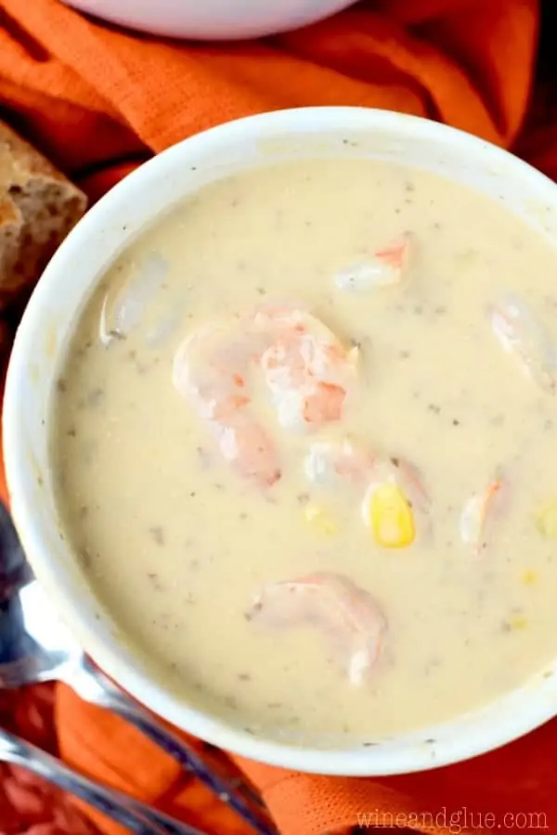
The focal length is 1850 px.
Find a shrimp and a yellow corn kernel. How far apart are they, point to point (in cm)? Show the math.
Shrimp: pixel (226, 398), depth ≈ 31.7 cm
Yellow corn kernel: pixel (391, 517), depth ≈ 31.4 cm
Offset across the image ≈ 3.4 cm
Depth offset = 31.7 − 31.4 = 0.3 cm
Straight-line distance = √(offset across the image² + depth offset²) = √(3.4² + 0.3²) = 3.4 cm
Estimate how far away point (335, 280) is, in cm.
32.2
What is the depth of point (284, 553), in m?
0.317
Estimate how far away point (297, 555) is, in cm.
31.6
